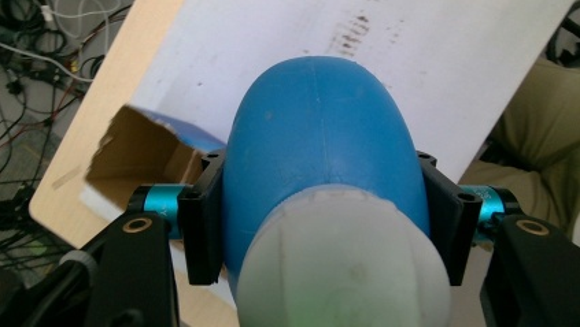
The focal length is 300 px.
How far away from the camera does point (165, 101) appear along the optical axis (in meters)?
0.478

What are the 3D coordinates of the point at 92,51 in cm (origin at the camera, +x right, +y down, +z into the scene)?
(-80.2, -45.7, 119.6)

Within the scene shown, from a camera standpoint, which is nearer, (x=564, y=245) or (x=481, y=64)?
(x=564, y=245)

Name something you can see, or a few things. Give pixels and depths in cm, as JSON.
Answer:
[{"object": "white cap", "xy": [344, 266], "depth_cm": 5.5}, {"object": "bottle", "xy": [321, 142], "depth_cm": 8.5}]

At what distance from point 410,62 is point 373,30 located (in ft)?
0.234

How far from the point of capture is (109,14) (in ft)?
3.879

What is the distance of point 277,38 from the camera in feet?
1.487

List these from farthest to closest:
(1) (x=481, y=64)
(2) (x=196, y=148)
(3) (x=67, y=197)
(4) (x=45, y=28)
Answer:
1. (4) (x=45, y=28)
2. (3) (x=67, y=197)
3. (1) (x=481, y=64)
4. (2) (x=196, y=148)

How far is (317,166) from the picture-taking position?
0.268 ft

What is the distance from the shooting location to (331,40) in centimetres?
44.3

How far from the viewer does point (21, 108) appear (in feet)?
4.159

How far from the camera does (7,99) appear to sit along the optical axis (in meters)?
1.272

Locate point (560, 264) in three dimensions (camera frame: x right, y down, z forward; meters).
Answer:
(0.055, 0.021, 0.060)

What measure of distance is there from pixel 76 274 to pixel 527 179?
68.2 cm

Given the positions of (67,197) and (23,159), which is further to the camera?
(23,159)

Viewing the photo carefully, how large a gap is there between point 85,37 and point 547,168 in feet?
5.097

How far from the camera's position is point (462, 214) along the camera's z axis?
0.078m

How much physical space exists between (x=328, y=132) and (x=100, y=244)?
6.6 cm
